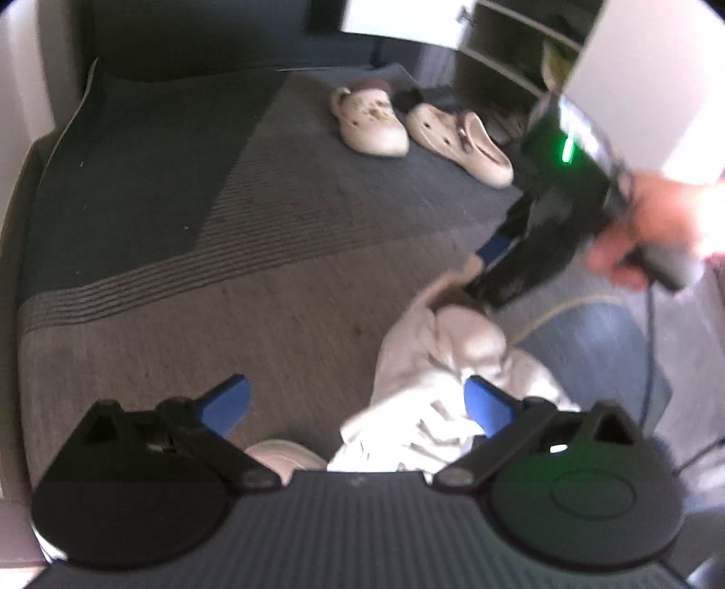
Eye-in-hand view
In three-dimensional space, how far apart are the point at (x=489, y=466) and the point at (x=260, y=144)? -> I get 61.2 cm.
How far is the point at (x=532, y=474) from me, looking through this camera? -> Around 5.6 cm.
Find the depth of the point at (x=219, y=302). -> Looks like 36.1 cm.
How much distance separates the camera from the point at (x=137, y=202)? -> Depth: 41.0 cm.
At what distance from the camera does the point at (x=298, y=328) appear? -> Roughly 36.8 cm.
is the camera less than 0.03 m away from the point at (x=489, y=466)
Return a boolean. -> False
